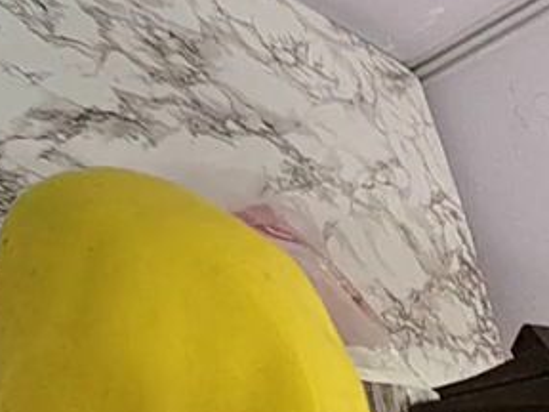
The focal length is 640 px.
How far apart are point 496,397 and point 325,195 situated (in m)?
0.324

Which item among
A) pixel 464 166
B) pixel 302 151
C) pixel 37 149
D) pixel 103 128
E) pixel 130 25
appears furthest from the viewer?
pixel 464 166

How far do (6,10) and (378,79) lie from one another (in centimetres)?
53.6

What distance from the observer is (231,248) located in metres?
0.087

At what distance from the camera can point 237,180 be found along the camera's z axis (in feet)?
1.580

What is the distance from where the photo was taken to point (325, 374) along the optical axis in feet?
0.269

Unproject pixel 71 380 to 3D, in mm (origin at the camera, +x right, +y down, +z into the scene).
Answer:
(-24, 21, 73)

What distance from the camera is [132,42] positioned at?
0.442 m

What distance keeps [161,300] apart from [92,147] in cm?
31.5

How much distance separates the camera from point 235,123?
1.666ft

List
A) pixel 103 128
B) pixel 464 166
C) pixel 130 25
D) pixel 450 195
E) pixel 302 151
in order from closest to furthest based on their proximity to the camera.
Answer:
pixel 103 128, pixel 130 25, pixel 302 151, pixel 450 195, pixel 464 166

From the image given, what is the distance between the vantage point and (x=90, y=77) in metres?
0.397

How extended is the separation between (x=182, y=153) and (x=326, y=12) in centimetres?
40.1

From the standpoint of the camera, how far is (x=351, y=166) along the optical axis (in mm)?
643

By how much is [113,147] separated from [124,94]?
46 mm

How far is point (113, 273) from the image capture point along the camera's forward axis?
80 millimetres

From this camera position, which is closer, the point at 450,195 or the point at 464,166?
the point at 450,195

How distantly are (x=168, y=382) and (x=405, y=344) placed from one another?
0.552 m

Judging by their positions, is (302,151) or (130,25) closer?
(130,25)

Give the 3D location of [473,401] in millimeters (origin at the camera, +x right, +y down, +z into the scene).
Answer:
(91, 87, 273)

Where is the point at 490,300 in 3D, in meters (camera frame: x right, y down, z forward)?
(0.306, 0.134, 0.872)

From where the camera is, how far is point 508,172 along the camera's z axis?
886 mm

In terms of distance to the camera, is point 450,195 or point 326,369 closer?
point 326,369
